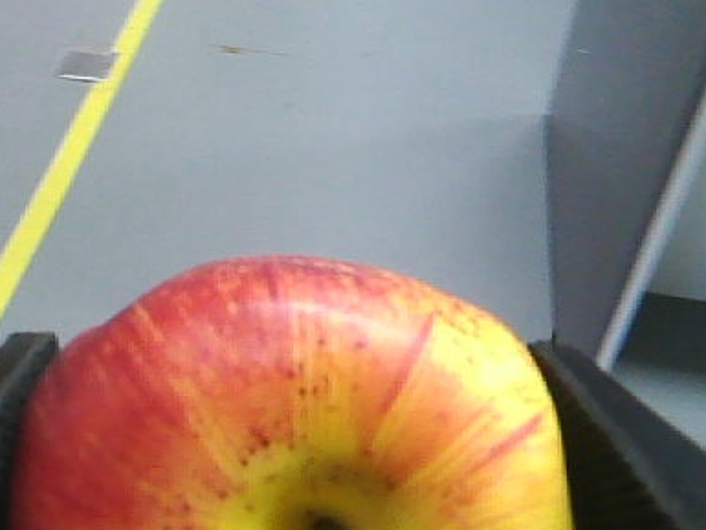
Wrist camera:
Between the spot at pixel (316, 6) and the glossy red-yellow apple at (294, 474), the greater distance from the camera belongs to the spot at pixel (316, 6).
The camera is separated from the spot at pixel (360, 19) by 2.2 metres.
The camera sees the spot at pixel (158, 88) at a depth of 2.0 metres.
Along the camera's viewing axis, the spot at pixel (483, 110) is 2.0 metres out.
The nearer to the camera, of the spot at pixel (266, 521) and the spot at pixel (70, 77), is the spot at pixel (266, 521).
From the viewpoint of this photo, the spot at pixel (178, 63) is 2.0 metres away.
The segment joining the spot at pixel (360, 19) and the glossy red-yellow apple at (294, 474) has a length of 2.1 metres.
The Euclidean distance from the spot at pixel (70, 77) to the spot at pixel (266, 521) measures 2.0 metres.
